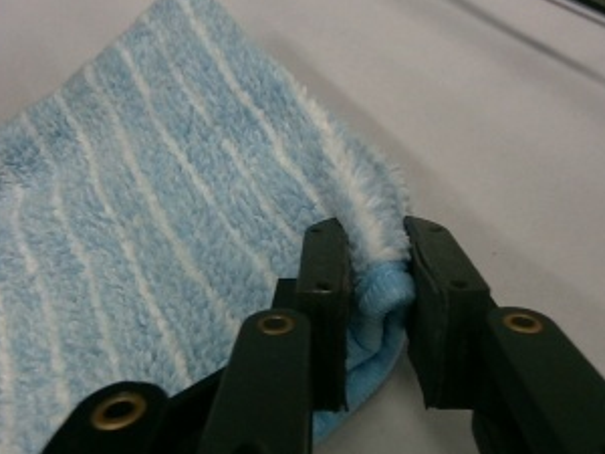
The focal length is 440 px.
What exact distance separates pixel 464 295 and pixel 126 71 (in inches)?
5.90

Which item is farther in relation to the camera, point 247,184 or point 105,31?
point 105,31

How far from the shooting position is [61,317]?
11.5 centimetres

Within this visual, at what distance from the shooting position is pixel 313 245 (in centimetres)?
8.8

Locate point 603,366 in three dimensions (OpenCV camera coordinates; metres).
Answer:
(0.072, 0.033, 0.099)

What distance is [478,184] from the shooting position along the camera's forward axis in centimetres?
13.0

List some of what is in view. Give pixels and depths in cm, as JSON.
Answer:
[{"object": "cloth", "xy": [111, 235], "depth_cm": 13.0}]

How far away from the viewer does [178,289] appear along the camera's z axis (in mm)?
110

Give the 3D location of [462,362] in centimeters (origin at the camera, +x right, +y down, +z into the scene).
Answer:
(2.7, 2.2, 7.1)

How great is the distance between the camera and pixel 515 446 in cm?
5.8

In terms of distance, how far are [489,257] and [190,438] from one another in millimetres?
91

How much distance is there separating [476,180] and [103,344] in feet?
0.365

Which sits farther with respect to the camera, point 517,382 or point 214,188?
point 214,188

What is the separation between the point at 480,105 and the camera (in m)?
0.143

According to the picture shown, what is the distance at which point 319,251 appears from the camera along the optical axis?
0.085 m

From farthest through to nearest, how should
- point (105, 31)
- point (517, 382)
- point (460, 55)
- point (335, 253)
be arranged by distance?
point (105, 31) > point (460, 55) > point (335, 253) > point (517, 382)

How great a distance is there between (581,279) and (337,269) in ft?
0.243

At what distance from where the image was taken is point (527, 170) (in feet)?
0.419
